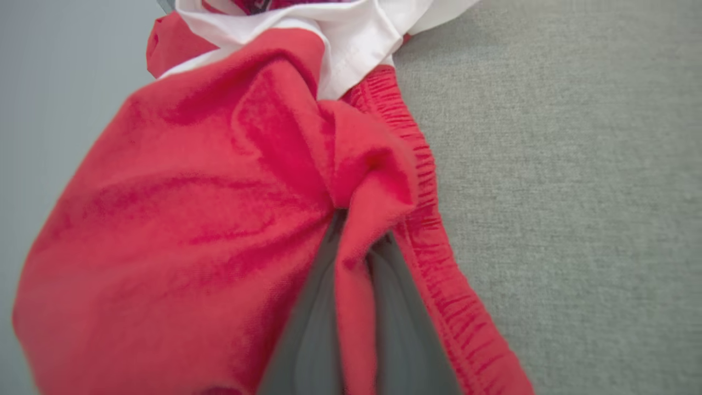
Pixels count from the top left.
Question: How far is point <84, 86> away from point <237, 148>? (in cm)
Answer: 53.5 cm

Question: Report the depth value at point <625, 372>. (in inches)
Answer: 3.3 in or so.

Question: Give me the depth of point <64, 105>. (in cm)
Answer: Point <64, 105> sits about 40.8 cm away.

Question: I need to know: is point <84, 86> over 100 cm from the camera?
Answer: no

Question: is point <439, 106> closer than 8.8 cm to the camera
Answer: no

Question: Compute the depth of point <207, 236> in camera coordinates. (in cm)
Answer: Estimated at 11.9 cm.

